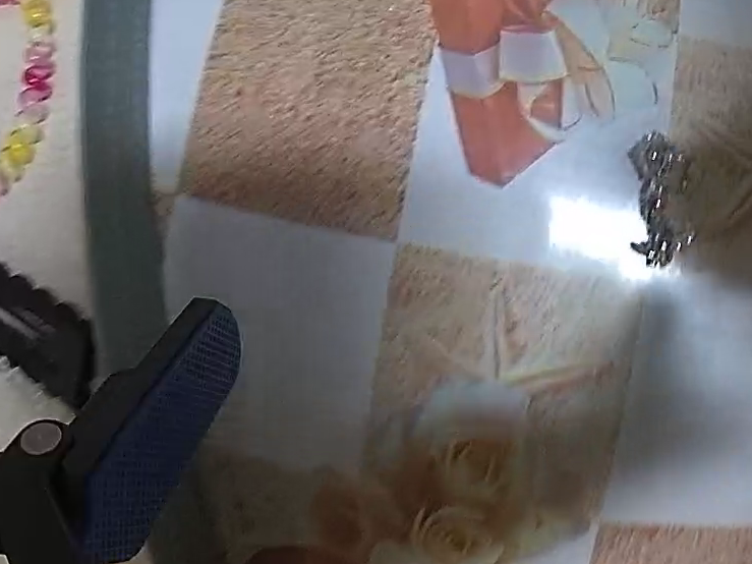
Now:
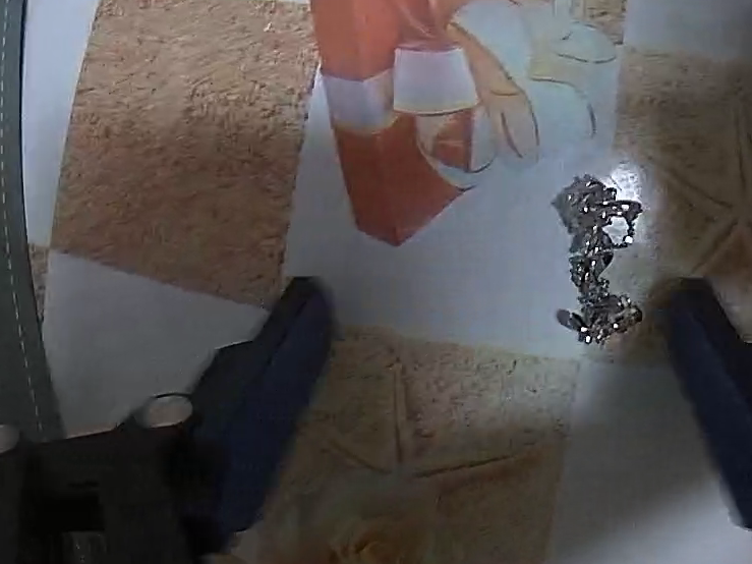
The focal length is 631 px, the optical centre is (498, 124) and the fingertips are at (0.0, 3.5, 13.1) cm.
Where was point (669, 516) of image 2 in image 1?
[719, 427]
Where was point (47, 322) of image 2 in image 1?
[168, 259]
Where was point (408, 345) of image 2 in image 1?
[509, 269]
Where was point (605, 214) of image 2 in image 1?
[666, 163]
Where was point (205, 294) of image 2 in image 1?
[329, 230]
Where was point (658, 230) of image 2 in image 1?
[707, 177]
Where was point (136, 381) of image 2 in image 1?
[254, 309]
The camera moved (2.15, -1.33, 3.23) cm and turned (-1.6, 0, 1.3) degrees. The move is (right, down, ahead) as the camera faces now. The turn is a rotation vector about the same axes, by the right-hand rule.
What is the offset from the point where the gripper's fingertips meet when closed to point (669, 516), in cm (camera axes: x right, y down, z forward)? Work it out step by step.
In image 1: (719, 427)
Lens distortion: too large to triangulate
Depth by eye ≈ 11.4 cm
Right of the camera ≈ 3.7 cm
Down from the camera ≈ 8.5 cm
From the fingertips = (right, down, depth) − fingertips = (3.7, 8.5, 11.4) − (0.0, 3.5, 13.1) = (3.7, 5.0, -1.7) cm
Is that point where the fingertips would close? no
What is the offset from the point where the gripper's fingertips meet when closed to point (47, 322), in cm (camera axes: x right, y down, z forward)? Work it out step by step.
In image 1: (168, 259)
Lens distortion: too large to triangulate
Depth by eye ≈ 11.9 cm
Right of the camera ≈ -11.0 cm
Down from the camera ≈ 4.8 cm
From the fingertips = (right, down, depth) − fingertips = (-11.0, 4.8, 11.9) − (0.0, 3.5, 13.1) = (-11.0, 1.3, -1.2) cm
Is that point where the fingertips would close? no
